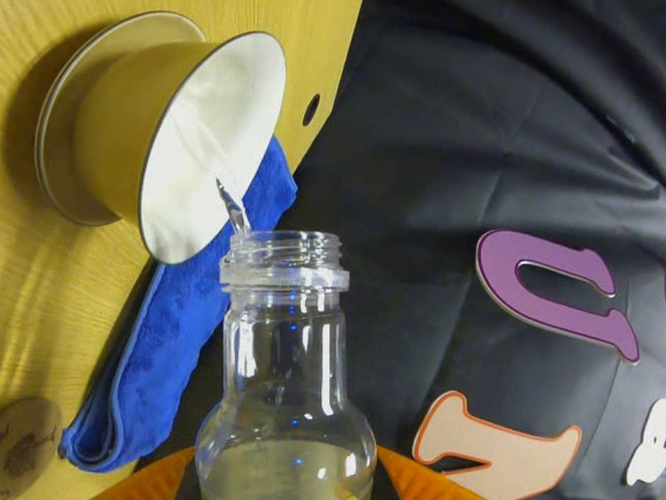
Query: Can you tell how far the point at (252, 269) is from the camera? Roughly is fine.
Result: approx. 10cm
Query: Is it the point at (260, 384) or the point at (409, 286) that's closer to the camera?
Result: the point at (260, 384)
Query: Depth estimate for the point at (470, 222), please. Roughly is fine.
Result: approx. 60cm
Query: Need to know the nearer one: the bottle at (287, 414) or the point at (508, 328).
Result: the bottle at (287, 414)
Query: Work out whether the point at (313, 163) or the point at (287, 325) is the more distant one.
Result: the point at (313, 163)
